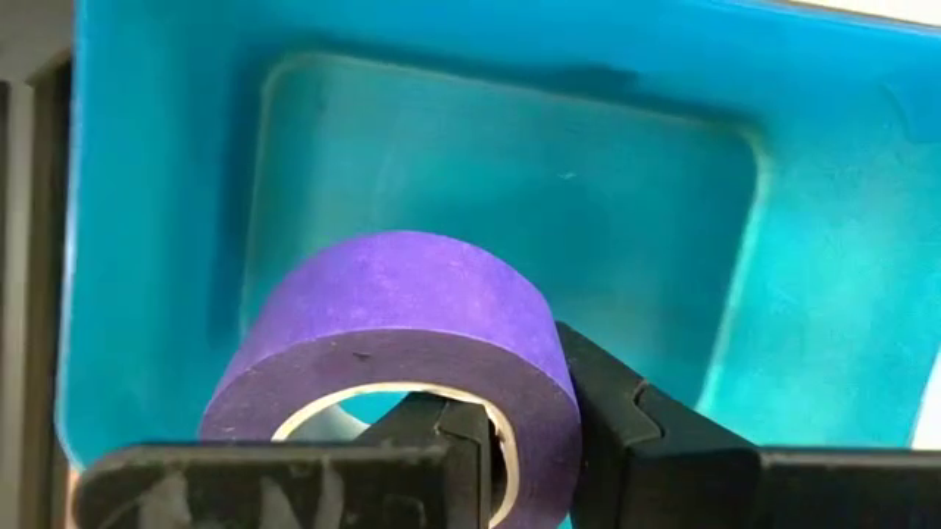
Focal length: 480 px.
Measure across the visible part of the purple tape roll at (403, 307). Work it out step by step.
True span ~ 5.1 cm
Edge pixels: (260, 317), (578, 414)
Span in the image = sqrt((578 - 260)**2 + (414 - 317)**2) = 332 px
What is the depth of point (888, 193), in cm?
11.7
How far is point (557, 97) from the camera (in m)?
0.157
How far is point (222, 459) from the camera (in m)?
0.034
